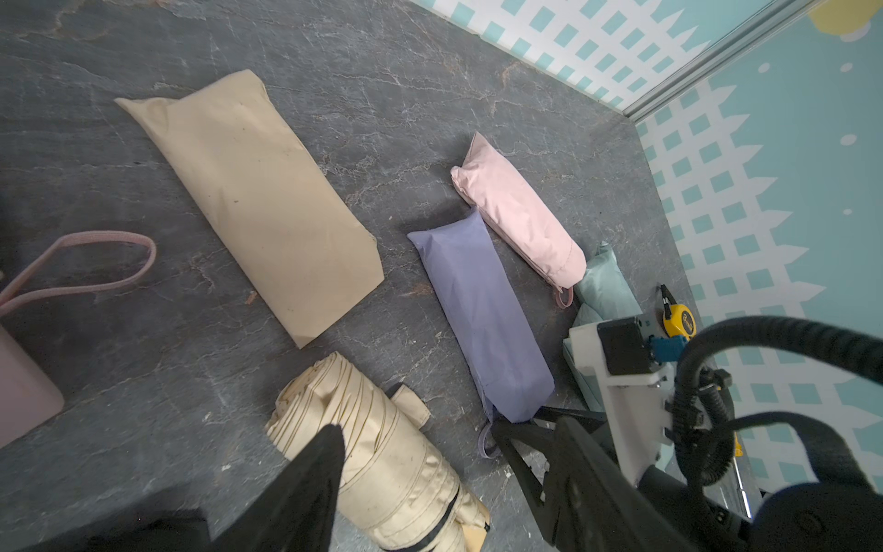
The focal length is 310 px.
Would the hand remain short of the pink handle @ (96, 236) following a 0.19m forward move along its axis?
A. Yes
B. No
B
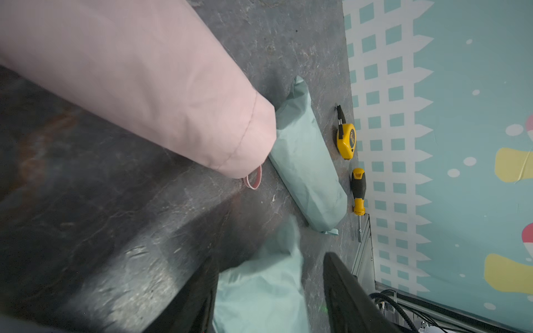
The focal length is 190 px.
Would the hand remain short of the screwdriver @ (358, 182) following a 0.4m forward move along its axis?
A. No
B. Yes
A
